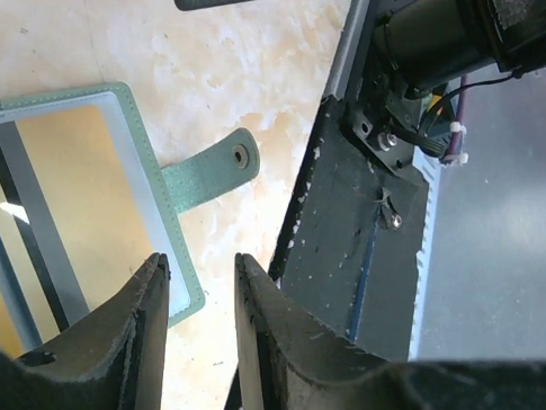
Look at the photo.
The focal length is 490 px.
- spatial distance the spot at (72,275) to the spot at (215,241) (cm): 8
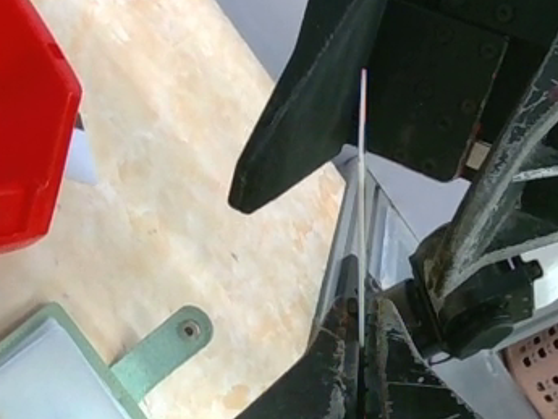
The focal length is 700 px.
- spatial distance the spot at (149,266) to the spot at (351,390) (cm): 31
